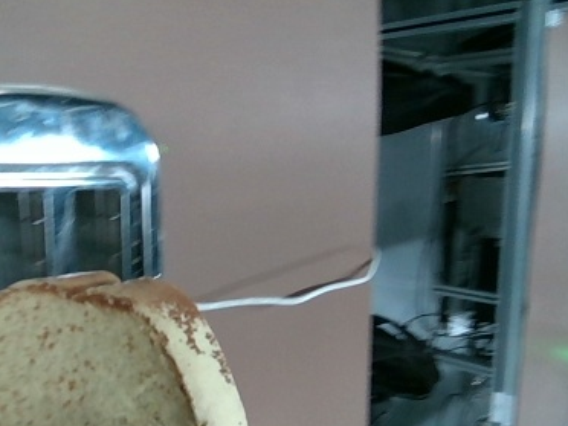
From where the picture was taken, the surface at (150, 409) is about 15.7 centimeters away.
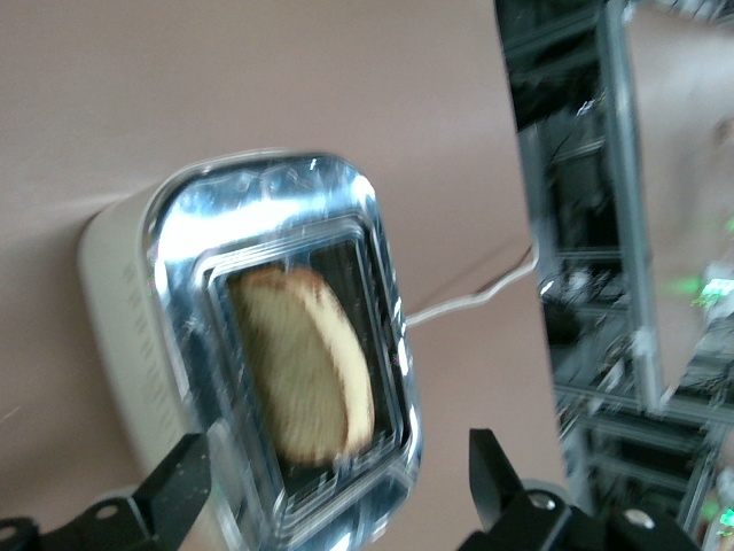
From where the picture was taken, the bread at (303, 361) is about 22.9 centimeters away.
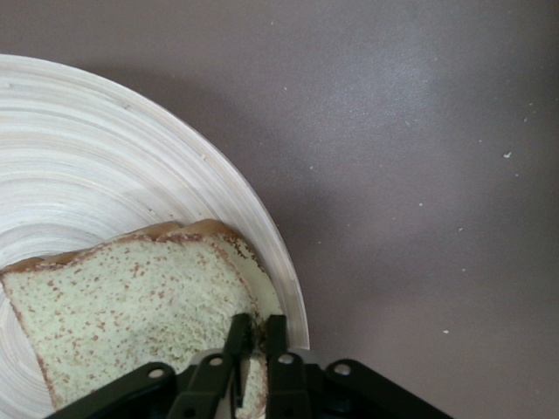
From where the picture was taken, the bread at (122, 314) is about 17.0 centimeters away.
